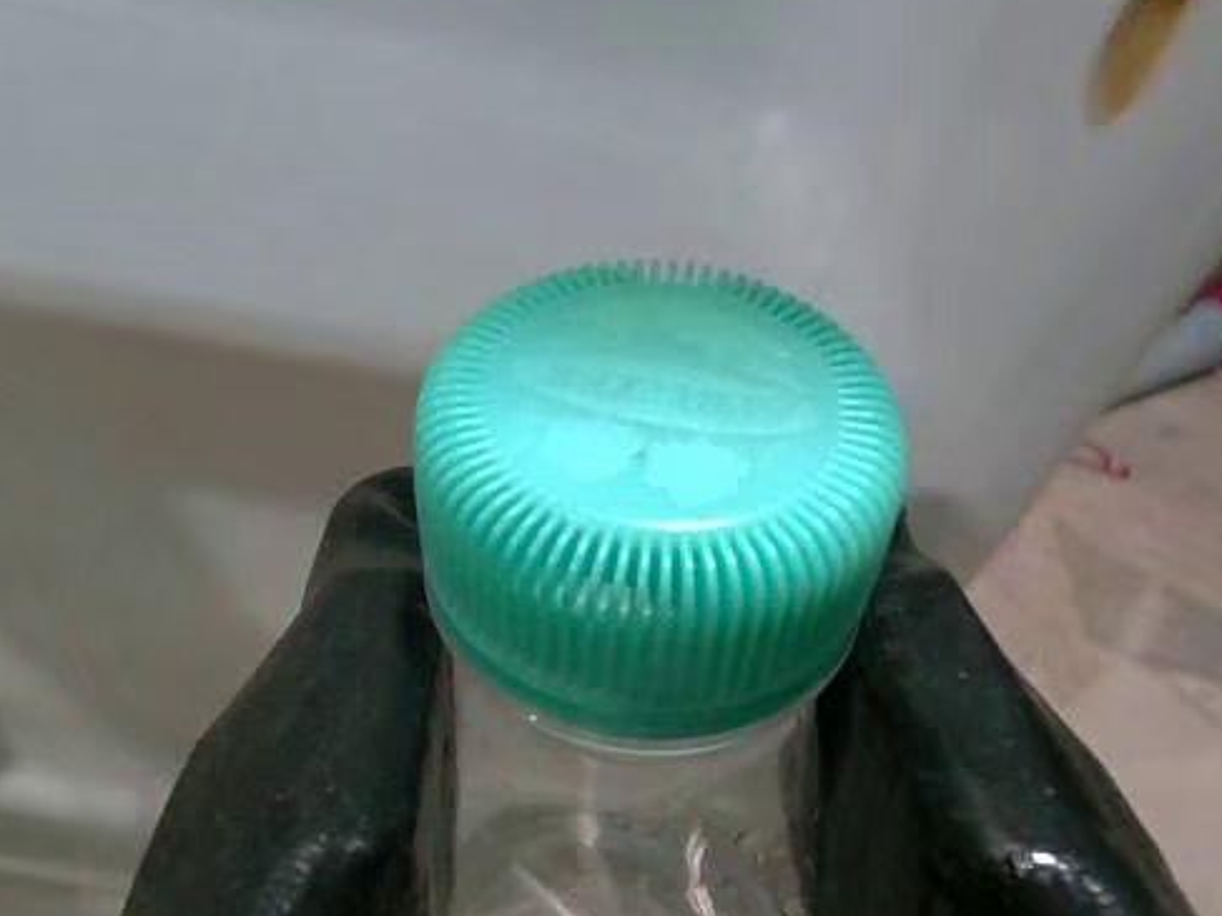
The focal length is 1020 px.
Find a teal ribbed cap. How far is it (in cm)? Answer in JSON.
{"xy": [663, 447], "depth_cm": 6.5}
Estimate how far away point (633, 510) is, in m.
0.06
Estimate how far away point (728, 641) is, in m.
0.06
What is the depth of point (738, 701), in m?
0.06
